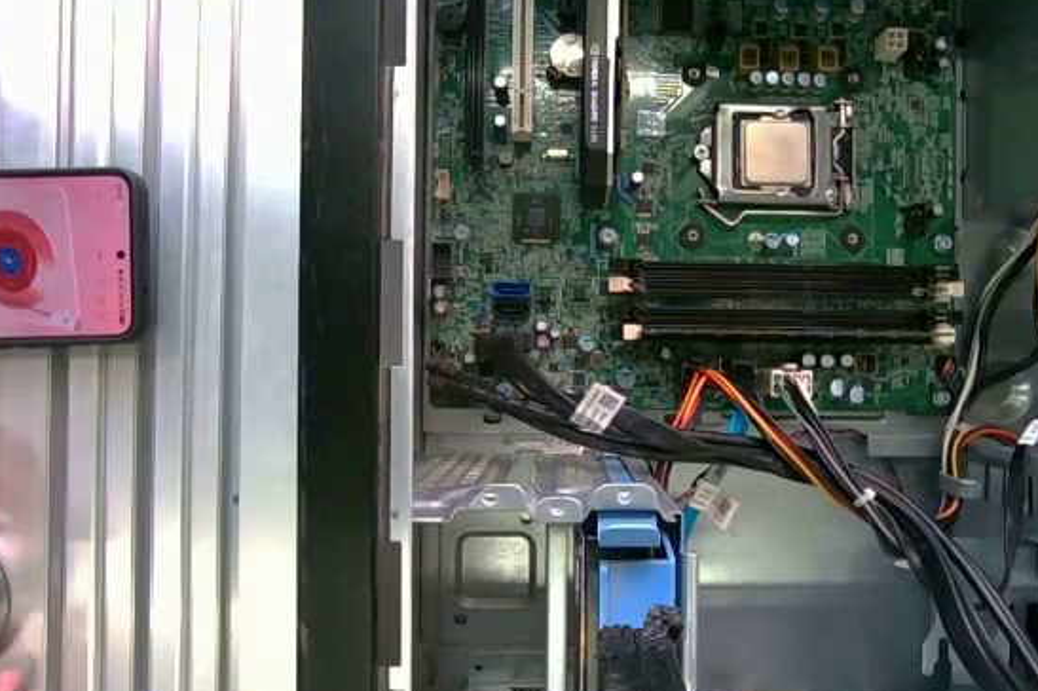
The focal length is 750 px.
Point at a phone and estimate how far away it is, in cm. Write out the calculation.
Pixel: (57, 259)
Opposite edges: (64, 171), (64, 342)
Apparent span = 342 - 171 = 171 px
Real span ≈ 7.7 cm
Distance from the camera = focal length · real span / apparent span = 750 · 7.7 / 171 = 33.8 cm
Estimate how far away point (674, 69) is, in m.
0.345
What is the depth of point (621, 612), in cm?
20.3
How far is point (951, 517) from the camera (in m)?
0.319
